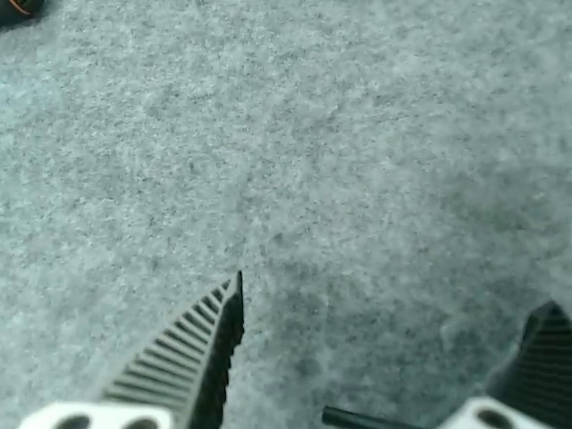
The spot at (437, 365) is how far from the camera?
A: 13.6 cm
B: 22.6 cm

A

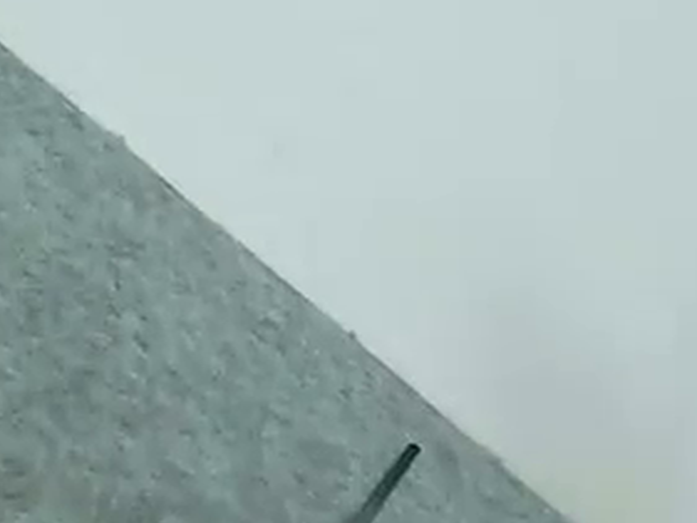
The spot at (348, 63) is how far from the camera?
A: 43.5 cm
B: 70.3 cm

A

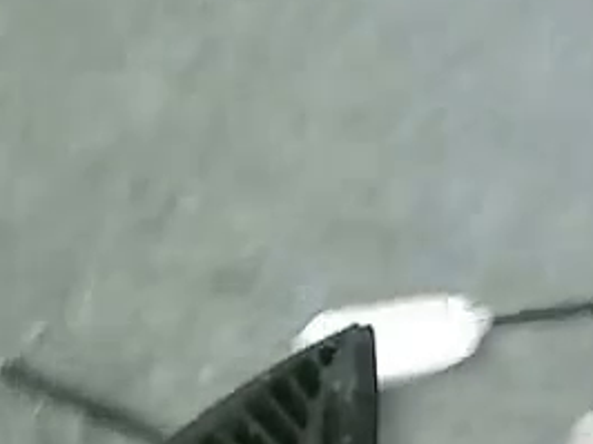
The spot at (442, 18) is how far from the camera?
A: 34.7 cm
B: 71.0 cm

A

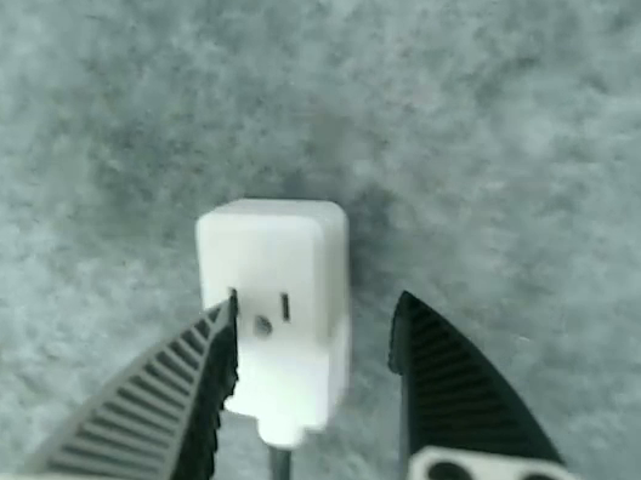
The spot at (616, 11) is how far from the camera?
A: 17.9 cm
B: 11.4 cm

B

